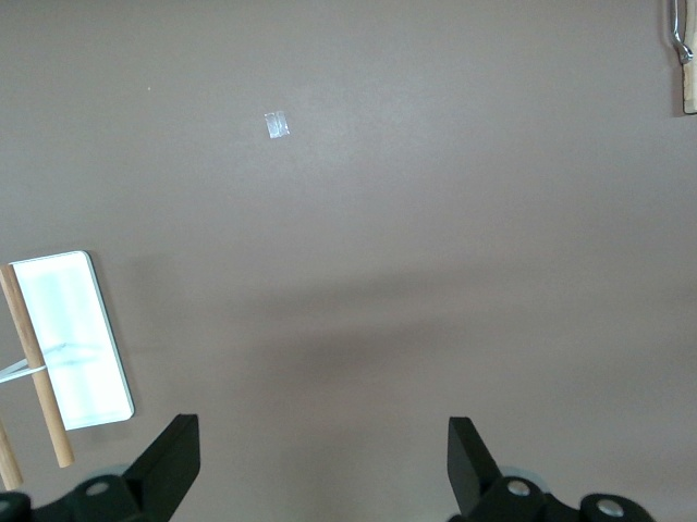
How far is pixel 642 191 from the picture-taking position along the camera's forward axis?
538 millimetres

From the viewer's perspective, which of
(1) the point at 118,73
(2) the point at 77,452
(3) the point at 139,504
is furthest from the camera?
(2) the point at 77,452

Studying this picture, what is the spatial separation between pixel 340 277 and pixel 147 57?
0.358 m

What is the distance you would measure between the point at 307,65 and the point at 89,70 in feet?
0.868

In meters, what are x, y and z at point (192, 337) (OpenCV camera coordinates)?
(-0.215, 0.097, 0.568)

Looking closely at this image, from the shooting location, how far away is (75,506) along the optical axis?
9.8 centimetres

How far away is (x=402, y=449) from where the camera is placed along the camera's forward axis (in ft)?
1.966

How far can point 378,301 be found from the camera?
0.561m

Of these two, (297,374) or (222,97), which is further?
(297,374)

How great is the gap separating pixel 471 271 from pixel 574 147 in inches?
7.93

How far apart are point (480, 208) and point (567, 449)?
0.373 meters

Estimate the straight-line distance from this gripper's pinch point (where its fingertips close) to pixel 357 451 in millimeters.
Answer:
480

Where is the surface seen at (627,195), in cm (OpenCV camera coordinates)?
(35.5, -9.1, 53.8)

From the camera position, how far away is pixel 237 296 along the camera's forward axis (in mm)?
558

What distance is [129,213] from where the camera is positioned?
53.8 centimetres

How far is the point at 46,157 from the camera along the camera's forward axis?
525mm

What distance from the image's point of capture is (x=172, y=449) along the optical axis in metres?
0.128

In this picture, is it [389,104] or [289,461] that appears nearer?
[389,104]

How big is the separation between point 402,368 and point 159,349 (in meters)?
0.331

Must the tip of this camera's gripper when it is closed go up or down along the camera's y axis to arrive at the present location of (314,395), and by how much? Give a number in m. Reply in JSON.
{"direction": "down", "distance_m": 0.117}

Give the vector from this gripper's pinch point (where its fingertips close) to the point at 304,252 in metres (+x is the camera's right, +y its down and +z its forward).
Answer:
(-0.051, -0.079, 0.384)

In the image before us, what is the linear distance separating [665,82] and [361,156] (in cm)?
38.5

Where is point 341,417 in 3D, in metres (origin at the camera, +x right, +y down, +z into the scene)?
(-0.015, 0.212, 0.589)

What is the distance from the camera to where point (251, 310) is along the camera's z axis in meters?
0.562

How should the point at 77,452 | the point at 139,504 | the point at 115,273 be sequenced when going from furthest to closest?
the point at 77,452 > the point at 115,273 > the point at 139,504

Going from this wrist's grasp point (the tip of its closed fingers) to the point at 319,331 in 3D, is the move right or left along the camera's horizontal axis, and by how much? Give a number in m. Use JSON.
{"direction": "left", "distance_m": 0.033}

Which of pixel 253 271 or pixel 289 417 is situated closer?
pixel 253 271
